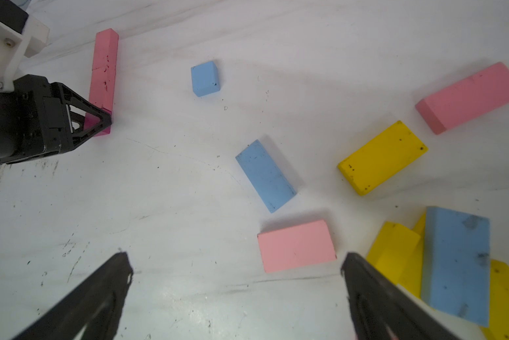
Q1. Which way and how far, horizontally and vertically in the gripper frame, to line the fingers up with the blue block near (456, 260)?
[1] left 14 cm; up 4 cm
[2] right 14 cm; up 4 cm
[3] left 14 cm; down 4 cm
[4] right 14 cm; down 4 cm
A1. 4

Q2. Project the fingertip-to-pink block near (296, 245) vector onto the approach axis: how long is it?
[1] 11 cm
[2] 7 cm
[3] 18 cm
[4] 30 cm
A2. 2

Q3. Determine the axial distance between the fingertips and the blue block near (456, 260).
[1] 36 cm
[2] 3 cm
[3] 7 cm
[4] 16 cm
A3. 2

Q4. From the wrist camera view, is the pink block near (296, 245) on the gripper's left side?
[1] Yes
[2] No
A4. 2

